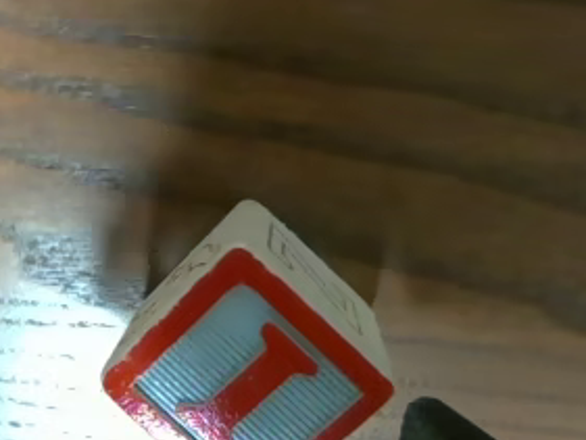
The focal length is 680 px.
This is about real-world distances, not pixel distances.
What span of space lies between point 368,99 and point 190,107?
0.029 m

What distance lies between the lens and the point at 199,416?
0.301ft

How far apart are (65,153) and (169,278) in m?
0.029

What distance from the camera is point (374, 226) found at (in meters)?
0.118

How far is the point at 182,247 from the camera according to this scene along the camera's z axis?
0.119 m

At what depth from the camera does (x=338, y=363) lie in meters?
0.091

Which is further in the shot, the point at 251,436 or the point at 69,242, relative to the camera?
the point at 69,242

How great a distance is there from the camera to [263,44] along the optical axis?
0.111 meters

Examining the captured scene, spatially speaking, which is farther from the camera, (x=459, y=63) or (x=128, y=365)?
(x=459, y=63)

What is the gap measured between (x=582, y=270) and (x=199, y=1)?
77 millimetres

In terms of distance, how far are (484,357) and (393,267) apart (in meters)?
0.023

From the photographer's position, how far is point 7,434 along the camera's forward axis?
0.127 m

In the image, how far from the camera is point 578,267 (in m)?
0.121

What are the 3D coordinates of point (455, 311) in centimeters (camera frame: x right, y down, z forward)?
(2.7, 1.6, 12.2)

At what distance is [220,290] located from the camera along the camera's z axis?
0.089 m

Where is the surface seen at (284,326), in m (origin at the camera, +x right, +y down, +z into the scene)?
(-0.001, 0.014, 0.090)

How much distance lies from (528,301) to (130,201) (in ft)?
0.230

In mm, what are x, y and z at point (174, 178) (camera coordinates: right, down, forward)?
(-21, -7, 116)

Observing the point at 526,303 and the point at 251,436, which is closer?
the point at 251,436

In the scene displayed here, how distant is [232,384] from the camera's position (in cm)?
9.1
